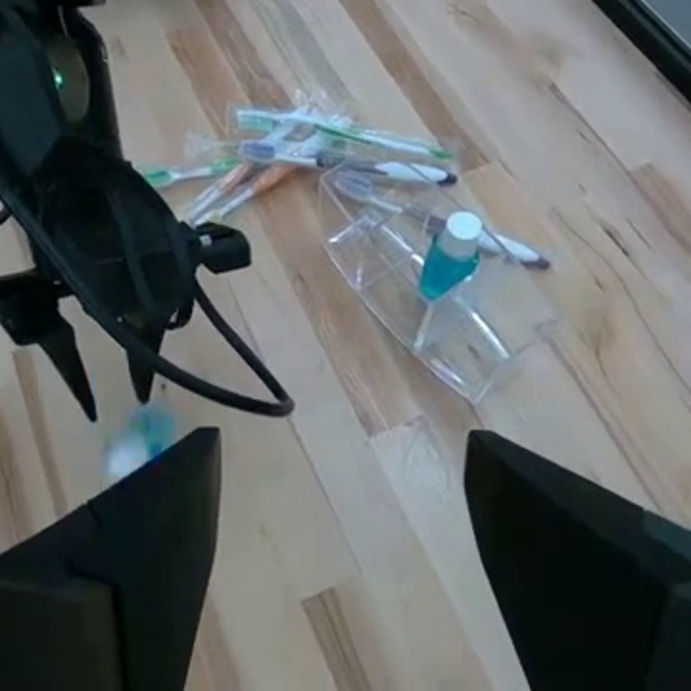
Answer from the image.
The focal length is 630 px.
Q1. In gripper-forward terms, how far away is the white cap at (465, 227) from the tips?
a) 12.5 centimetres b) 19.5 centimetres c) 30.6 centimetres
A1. c)

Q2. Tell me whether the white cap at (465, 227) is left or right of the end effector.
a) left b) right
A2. b)

